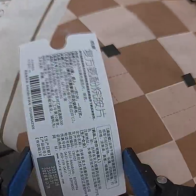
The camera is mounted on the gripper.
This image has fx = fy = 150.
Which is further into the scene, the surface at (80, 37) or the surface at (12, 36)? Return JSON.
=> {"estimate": "surface at (12, 36)"}
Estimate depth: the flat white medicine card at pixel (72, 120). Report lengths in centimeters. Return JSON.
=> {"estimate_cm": 10.8}
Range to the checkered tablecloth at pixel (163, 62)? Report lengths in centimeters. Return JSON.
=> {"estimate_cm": 14.5}
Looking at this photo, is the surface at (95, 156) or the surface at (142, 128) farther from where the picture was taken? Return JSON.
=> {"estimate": "surface at (142, 128)"}
